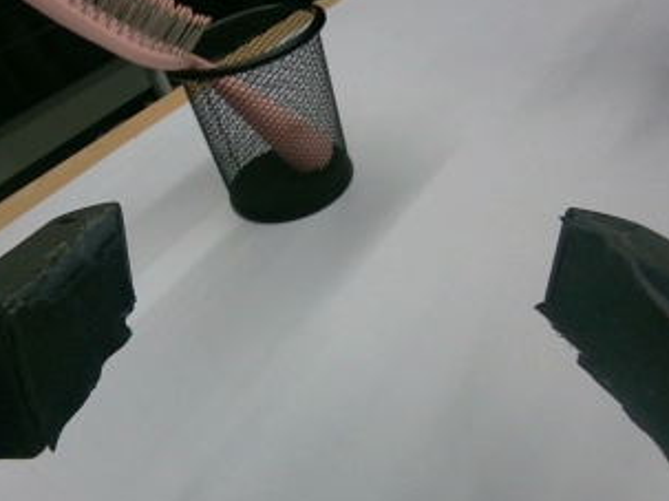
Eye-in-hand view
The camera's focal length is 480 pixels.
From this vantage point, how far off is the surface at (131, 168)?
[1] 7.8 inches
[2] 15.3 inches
2
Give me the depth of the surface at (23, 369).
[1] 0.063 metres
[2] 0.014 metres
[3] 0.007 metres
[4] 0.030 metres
1
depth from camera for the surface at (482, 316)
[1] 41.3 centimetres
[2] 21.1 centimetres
2
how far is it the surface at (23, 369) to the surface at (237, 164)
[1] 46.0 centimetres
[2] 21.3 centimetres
2
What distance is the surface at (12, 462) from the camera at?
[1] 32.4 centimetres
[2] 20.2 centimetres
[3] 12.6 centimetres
2
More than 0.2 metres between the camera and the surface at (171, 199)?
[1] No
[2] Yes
2
